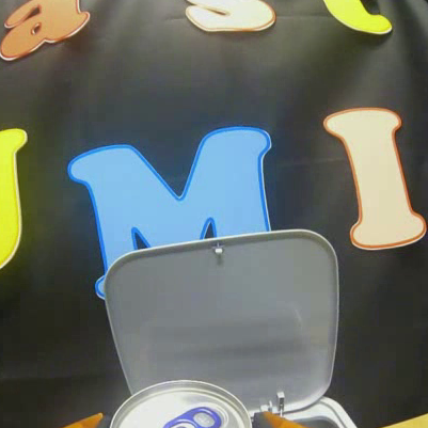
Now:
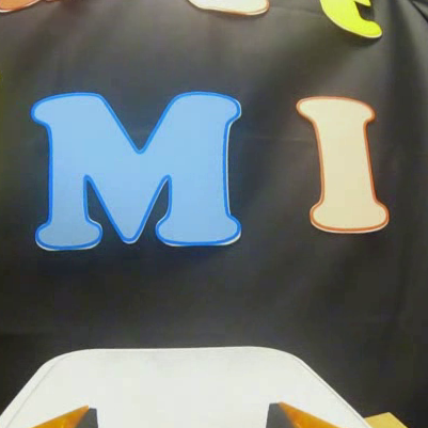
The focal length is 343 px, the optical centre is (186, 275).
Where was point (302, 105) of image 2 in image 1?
[329, 122]
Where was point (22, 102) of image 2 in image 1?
[57, 161]
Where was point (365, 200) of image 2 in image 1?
[402, 212]
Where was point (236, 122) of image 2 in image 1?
[268, 153]
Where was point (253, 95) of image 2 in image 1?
[279, 119]
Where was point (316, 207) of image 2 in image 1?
[356, 227]
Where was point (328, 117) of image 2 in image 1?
[356, 132]
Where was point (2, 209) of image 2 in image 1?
[59, 267]
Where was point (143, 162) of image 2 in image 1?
[185, 208]
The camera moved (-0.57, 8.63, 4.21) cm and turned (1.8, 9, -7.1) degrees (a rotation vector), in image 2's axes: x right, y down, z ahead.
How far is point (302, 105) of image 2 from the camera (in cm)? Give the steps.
Match in image 1: (329, 122)
Lens distortion: too large to triangulate
Depth: about 51.3 cm
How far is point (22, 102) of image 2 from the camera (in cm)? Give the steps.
Match in image 1: (57, 161)
Lens distortion: too large to triangulate
Depth: about 46.0 cm
